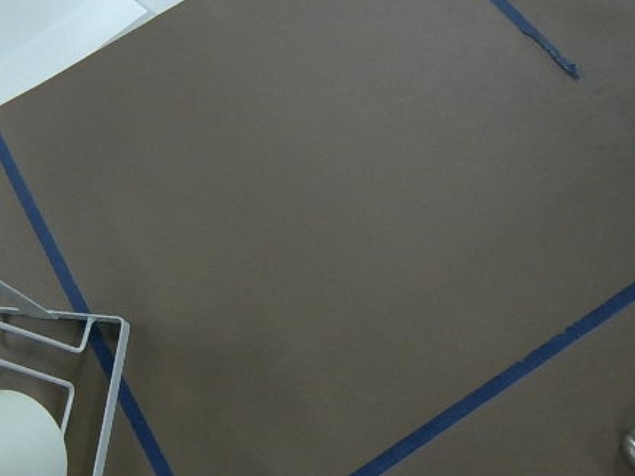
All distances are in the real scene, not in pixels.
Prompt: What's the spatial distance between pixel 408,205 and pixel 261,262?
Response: 11.4 centimeters

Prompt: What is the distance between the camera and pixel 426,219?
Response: 48.9 centimeters

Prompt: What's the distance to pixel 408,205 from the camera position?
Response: 49.4 centimeters

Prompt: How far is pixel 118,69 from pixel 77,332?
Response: 22.5 centimeters

